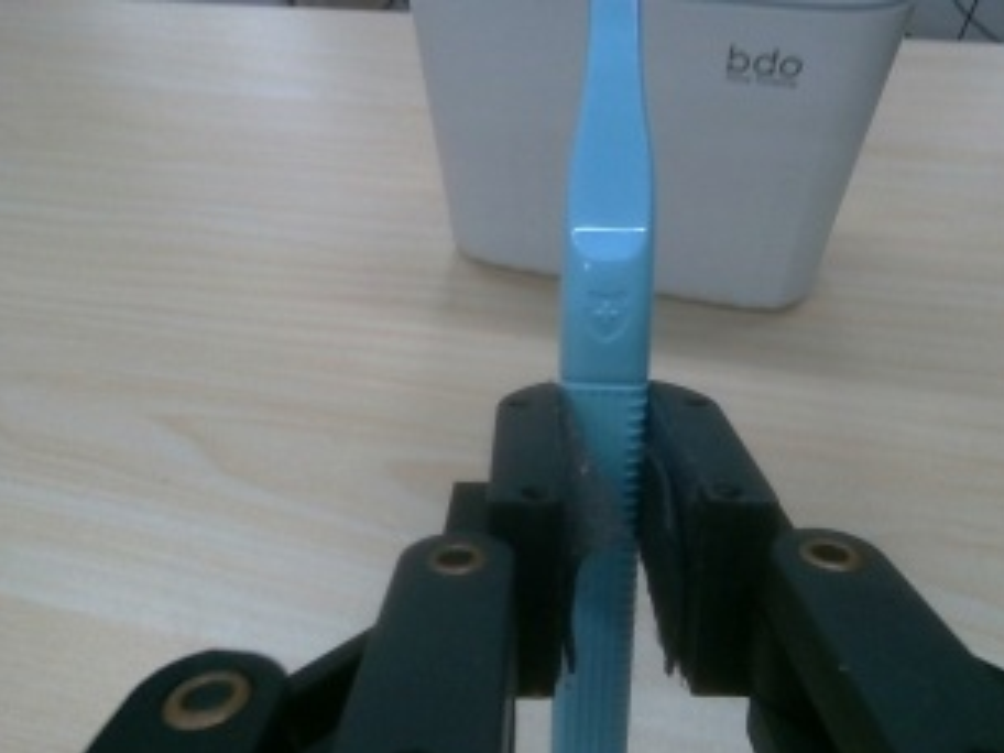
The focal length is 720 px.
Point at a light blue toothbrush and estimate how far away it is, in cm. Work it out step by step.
Pixel: (606, 288)
Endpoints: (565, 395), (645, 397)
Span in the image = sqrt((645 - 565)**2 + (397 - 395)**2) = 80 px
Physical span ~ 1.0 cm
Depth = focal length * physical span / span in the image = 720 * 1.0 / 80 = 9.0 cm
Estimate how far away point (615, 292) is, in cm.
9.2
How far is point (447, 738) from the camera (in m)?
0.049
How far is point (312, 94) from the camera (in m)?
0.391
